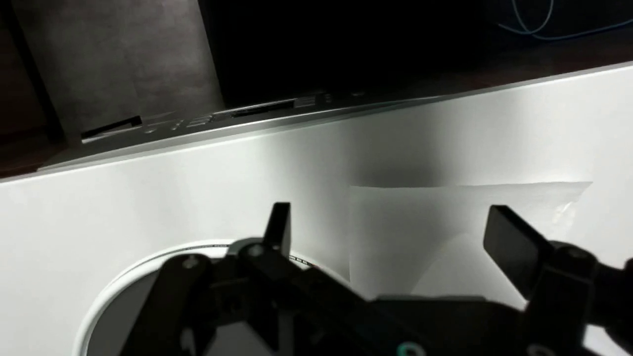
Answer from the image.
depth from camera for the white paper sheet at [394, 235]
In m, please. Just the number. 0.451
